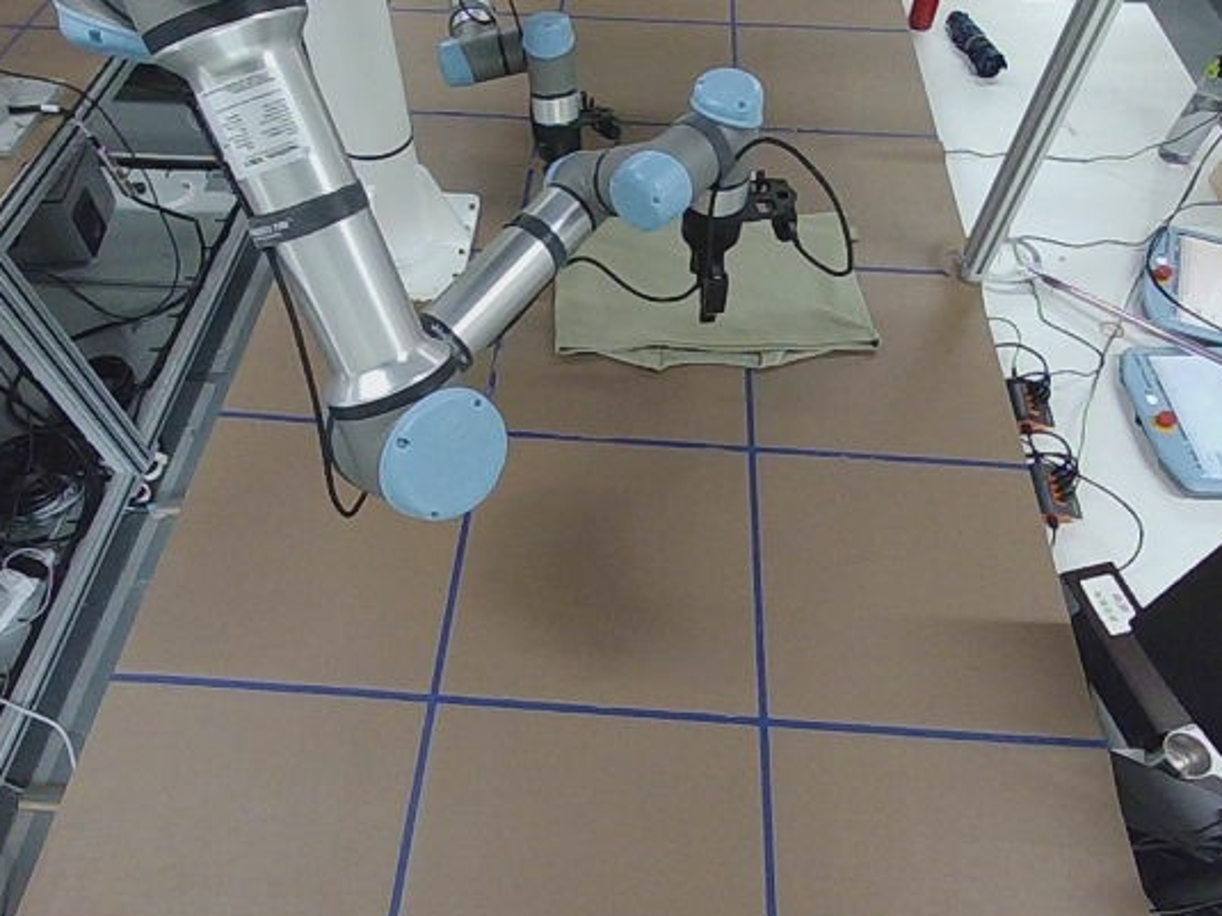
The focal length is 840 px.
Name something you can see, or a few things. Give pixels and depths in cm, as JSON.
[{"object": "aluminium frame cabinet", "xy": [44, 382], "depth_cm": 180.7}, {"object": "white power strip", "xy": [10, 595], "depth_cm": 186.2}, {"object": "folded dark blue umbrella", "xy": [965, 33], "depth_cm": 204.3}]
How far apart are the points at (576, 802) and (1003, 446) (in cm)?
79.8
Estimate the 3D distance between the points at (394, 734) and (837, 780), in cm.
51.9
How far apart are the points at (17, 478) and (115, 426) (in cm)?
27.8
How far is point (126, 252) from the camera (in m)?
2.556
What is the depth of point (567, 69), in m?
1.308
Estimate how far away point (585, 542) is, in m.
1.148
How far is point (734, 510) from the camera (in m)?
1.181
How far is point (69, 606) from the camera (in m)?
1.888
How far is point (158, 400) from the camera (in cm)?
222.8
